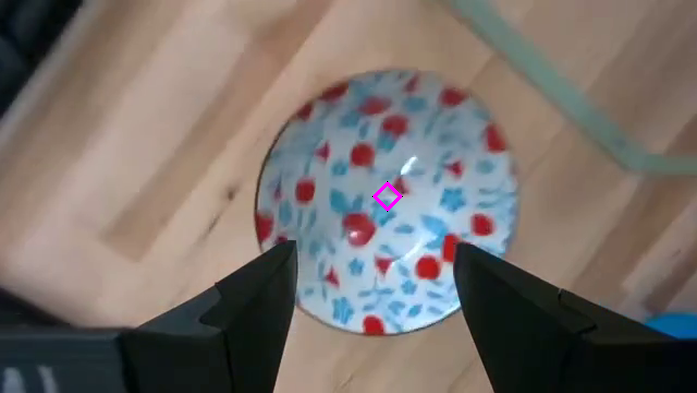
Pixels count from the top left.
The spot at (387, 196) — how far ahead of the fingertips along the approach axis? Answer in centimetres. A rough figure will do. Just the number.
9
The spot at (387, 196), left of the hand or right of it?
right
